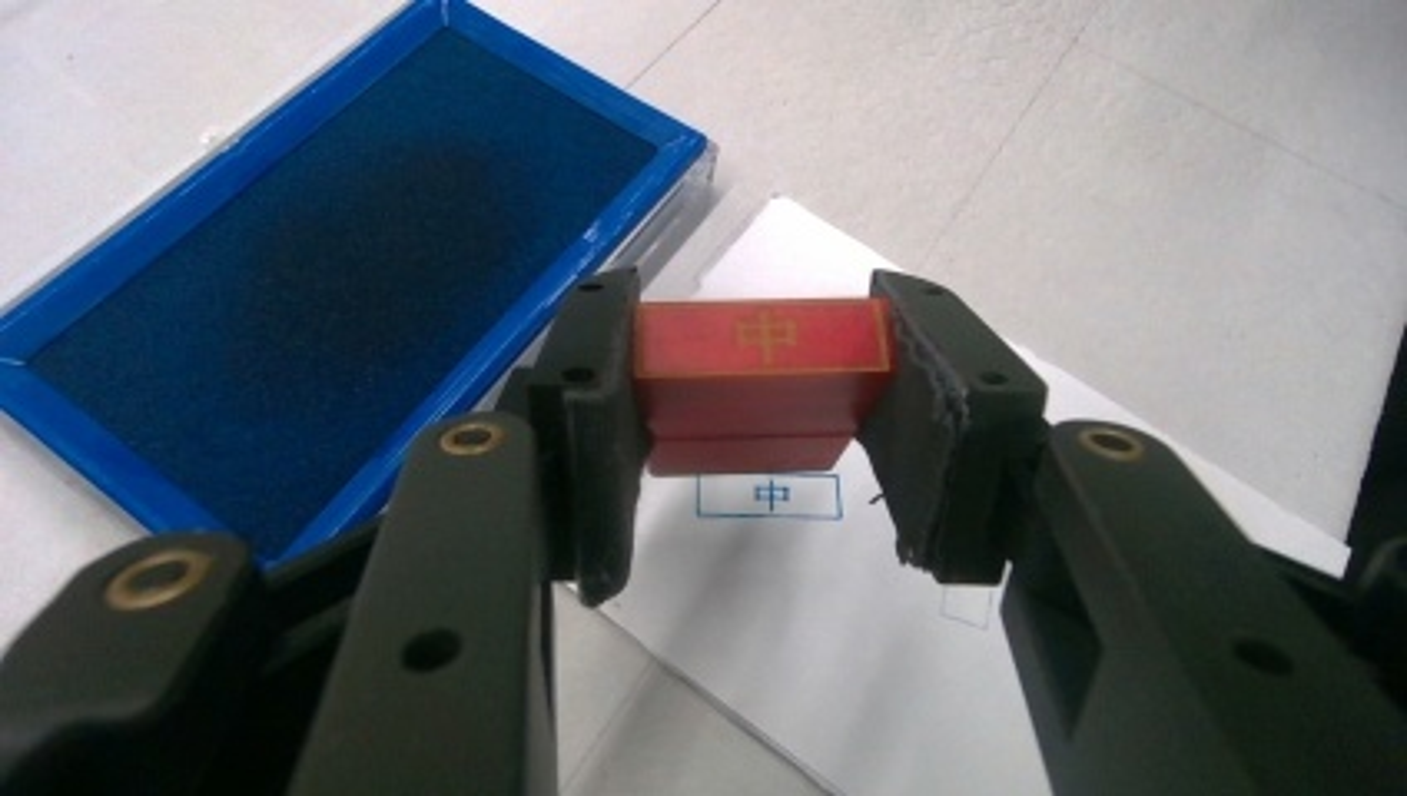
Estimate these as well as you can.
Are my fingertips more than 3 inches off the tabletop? No.
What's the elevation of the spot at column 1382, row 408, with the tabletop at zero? 0.0 inches.
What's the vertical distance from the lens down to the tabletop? 5.6 inches.
